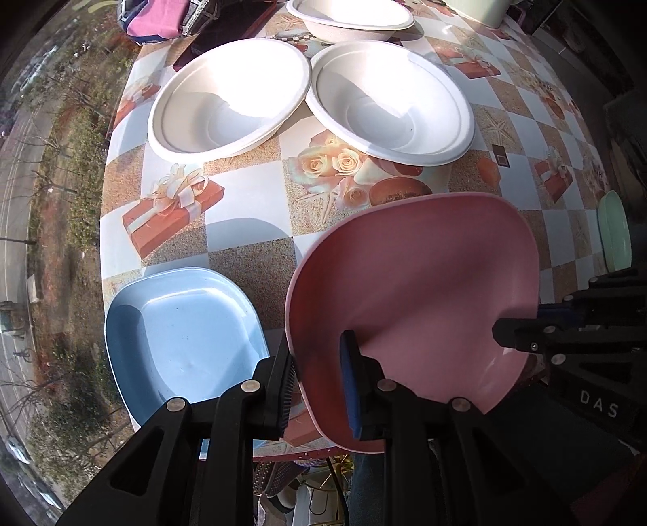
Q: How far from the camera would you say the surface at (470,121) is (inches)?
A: I'd estimate 6 inches.
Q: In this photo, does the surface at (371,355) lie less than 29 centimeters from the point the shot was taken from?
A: yes
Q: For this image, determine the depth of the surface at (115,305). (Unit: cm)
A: It's 16 centimeters away.
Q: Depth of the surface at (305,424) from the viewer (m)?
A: Approximately 0.18 meters.
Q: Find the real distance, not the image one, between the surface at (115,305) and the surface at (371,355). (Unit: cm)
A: ~20 centimeters
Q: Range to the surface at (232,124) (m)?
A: About 0.18 meters from the camera.
